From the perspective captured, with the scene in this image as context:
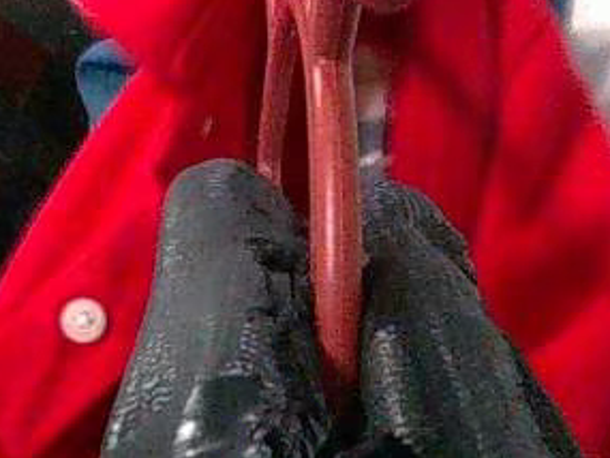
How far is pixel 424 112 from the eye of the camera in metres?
0.219

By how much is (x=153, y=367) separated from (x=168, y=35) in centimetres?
12.7

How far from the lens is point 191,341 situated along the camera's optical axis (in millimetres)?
64

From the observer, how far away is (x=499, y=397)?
0.211 ft

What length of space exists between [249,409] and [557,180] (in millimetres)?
195

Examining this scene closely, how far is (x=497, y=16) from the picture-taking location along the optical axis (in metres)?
0.224

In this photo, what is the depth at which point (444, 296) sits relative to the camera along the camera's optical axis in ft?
0.228

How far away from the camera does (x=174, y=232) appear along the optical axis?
7.8 cm

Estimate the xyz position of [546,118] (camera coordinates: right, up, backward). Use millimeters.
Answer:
(63, 29, -230)

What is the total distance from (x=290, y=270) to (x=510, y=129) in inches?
6.58

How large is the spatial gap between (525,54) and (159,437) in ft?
0.633

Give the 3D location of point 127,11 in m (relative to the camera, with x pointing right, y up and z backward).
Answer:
(-0.039, 0.047, -0.181)

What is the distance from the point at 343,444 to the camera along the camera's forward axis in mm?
65

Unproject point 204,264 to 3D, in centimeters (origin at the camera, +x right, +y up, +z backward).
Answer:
(-0.8, -0.3, -7.1)

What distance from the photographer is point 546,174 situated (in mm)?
237

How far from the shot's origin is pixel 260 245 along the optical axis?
74 mm
